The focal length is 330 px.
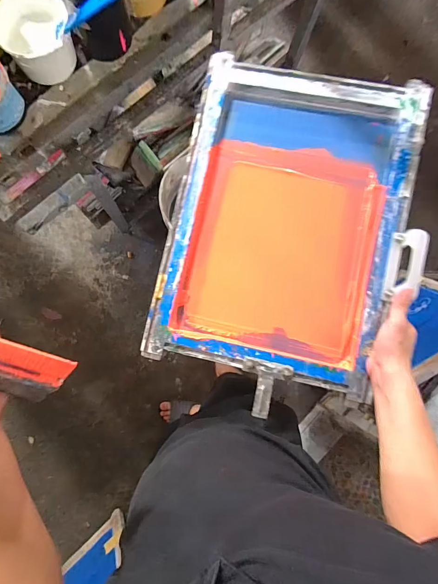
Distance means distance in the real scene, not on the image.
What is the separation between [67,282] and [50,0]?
0.953m

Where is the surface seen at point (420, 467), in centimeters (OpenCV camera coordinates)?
(25.4, 22.3, 41.6)

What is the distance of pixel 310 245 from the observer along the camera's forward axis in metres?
0.621

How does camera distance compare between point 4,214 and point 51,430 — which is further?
point 51,430

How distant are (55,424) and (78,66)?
46.54 inches

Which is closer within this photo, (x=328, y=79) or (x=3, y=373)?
(x=3, y=373)

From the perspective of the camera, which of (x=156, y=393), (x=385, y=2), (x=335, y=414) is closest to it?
(x=335, y=414)

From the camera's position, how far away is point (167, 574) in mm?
247

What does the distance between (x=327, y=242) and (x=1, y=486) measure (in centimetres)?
58.8

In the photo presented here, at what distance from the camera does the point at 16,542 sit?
1.005 ft

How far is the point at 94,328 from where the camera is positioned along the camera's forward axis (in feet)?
4.375

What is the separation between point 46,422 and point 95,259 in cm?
67.6

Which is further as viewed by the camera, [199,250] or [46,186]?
[46,186]

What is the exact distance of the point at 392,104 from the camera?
62.3cm

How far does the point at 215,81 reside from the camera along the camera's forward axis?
633 millimetres

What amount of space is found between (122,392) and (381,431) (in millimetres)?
1095

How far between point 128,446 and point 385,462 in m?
1.120

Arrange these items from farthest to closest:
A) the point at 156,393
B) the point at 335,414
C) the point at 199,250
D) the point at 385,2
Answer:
the point at 385,2 > the point at 156,393 > the point at 335,414 > the point at 199,250

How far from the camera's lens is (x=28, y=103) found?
62.3cm

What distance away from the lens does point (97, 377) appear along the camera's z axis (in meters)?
1.320

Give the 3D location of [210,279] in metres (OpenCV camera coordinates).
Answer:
(-0.016, -0.022, 0.614)

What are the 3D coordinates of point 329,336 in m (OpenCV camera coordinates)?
(0.194, 0.080, 0.585)

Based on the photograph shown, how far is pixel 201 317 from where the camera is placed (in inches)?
23.65
